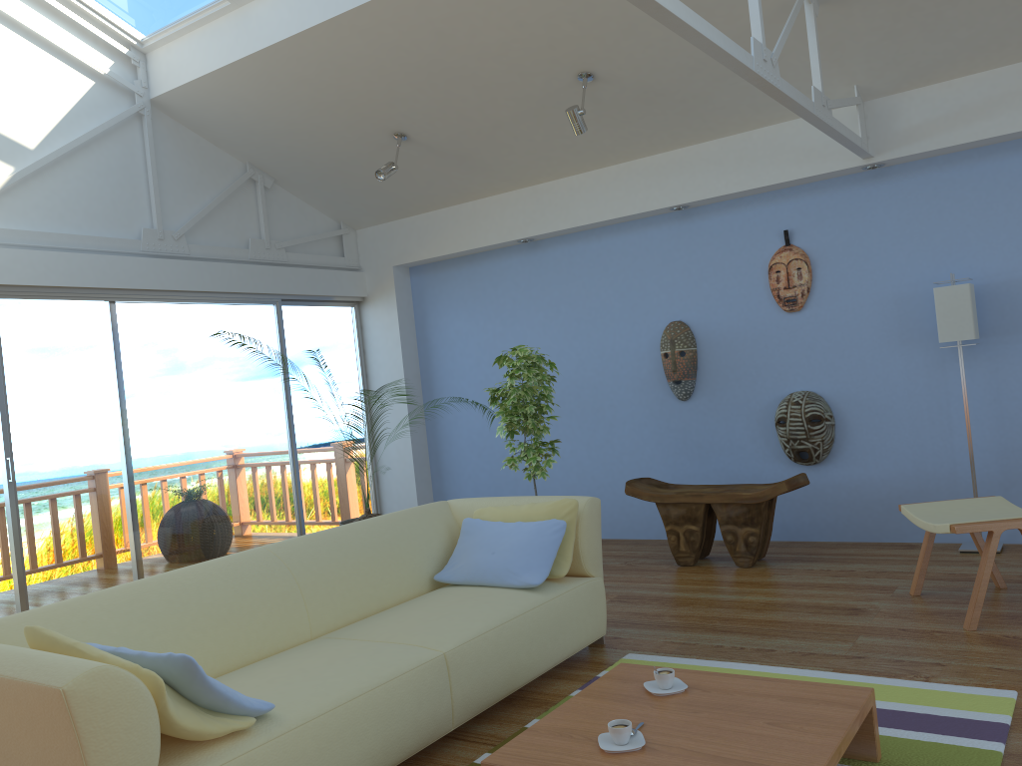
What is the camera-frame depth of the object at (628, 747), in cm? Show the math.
Opposite edges: (597, 743), (645, 742)
Real size across the line of sight ≈ 12.3 cm
Size in the image = √((645 - 597)² + (743 - 742)²) = 48 px
Focal length ≈ 890 px
Depth = focal length × real size / size in the image = 890 × 12.3 / 48 = 228.1 cm
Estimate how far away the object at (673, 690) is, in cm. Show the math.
Opposite edges: (645, 689), (686, 684)
Real size across the line of sight ≈ 12.4 cm
Size in the image = √((686 - 645)² + (689 - 684)²) = 41 px
Depth = focal length × real size / size in the image = 890 × 12.4 / 41 = 269.2 cm
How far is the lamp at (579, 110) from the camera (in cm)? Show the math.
Opposite edges: (583, 72), (576, 136)
Real size across the line of sight ≈ 36.5 cm
Size in the image = √((583 - 576)² + (136 - 72)²) = 64 px
Depth = focal length × real size / size in the image = 890 × 36.5 / 64 = 507.6 cm
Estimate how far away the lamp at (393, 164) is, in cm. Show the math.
Opposite edges: (404, 133), (380, 181)
Real size across the line of sight ≈ 35.1 cm
Size in the image = √((404 - 380)² + (181 - 133)²) = 54 px
Depth = focal length × real size / size in the image = 890 × 35.1 / 54 = 578.5 cm
